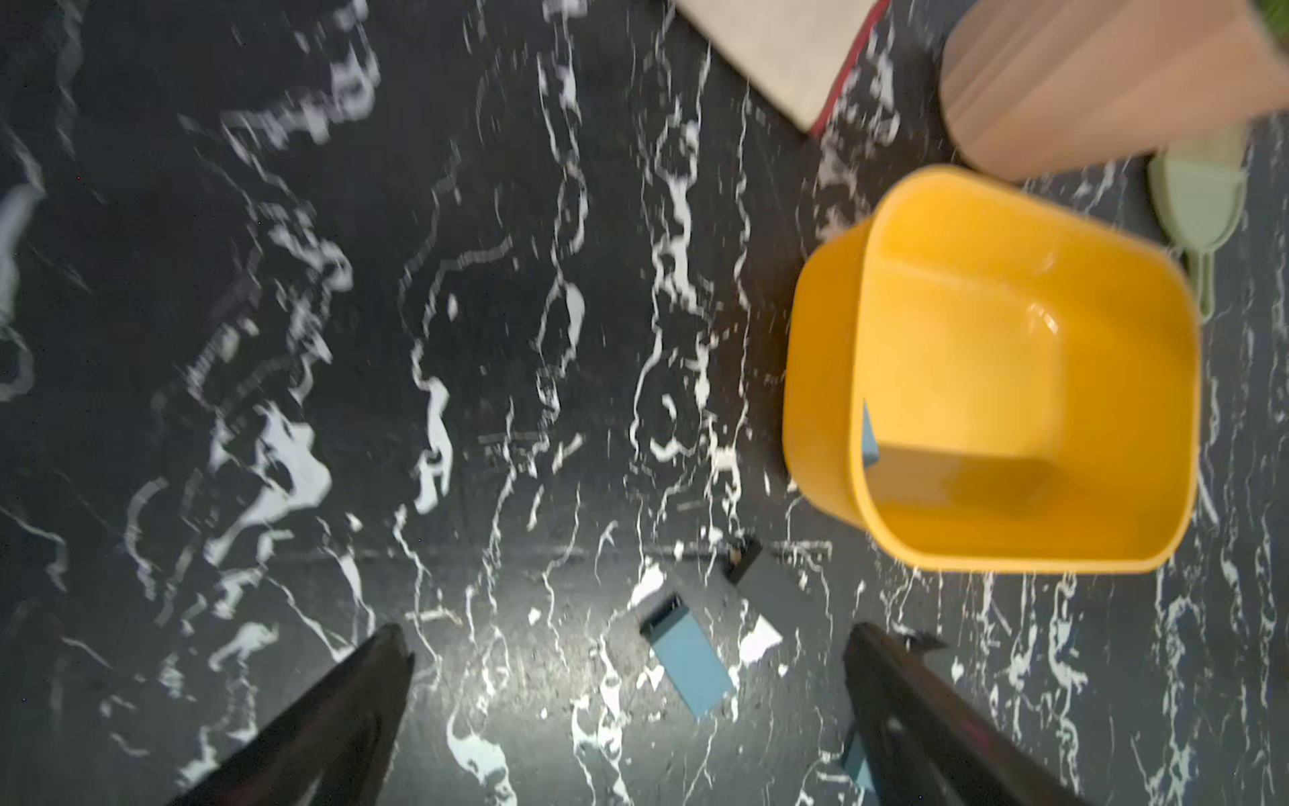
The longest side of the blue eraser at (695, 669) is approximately 5.0 centimetres.
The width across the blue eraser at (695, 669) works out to 2.5 centimetres.
